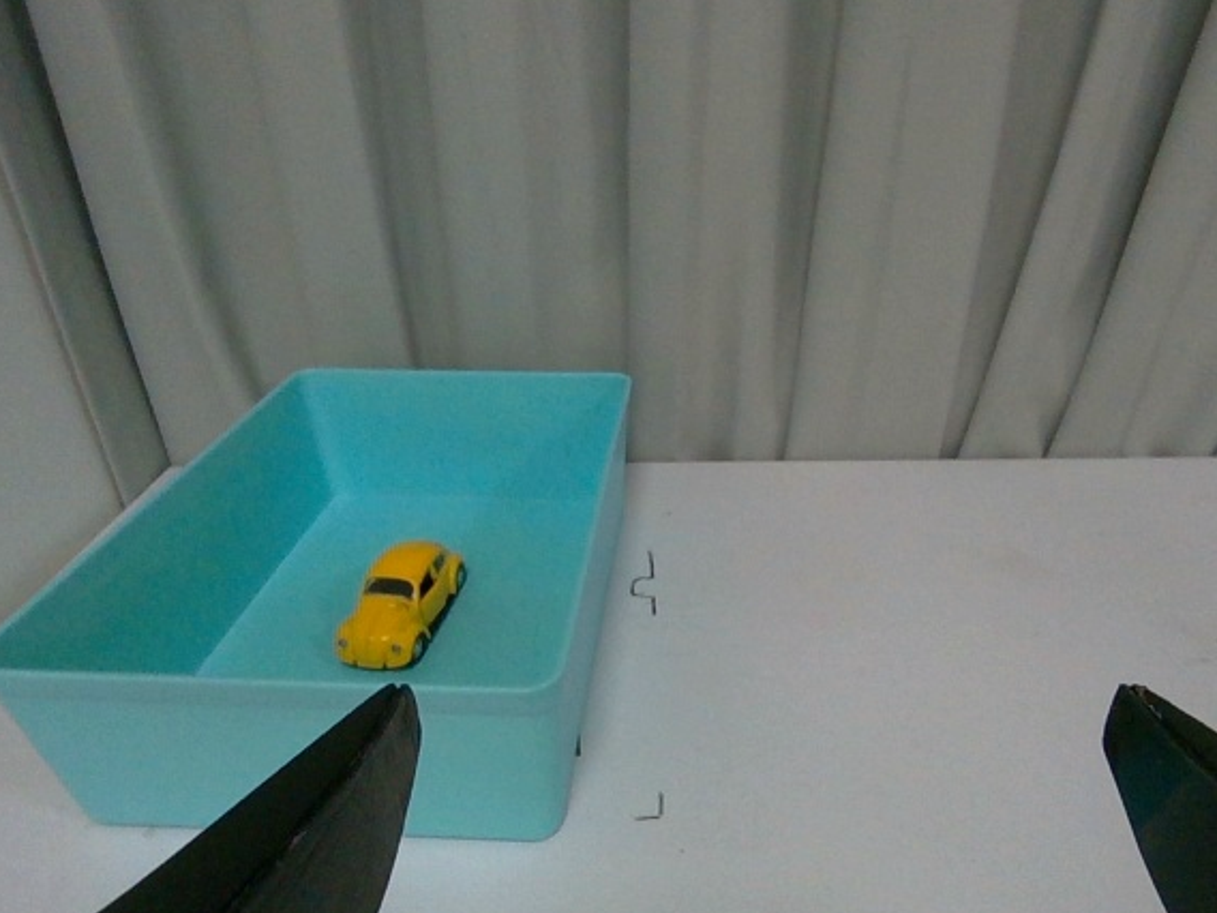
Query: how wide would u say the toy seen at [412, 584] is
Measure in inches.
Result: 1.8 in
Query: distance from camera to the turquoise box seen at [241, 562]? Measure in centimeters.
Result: 51.1 cm
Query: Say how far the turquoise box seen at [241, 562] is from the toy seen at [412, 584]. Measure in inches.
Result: 5.0 in
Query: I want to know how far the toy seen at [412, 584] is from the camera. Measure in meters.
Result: 0.464 m
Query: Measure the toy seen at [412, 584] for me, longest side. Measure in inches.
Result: 3.2 in
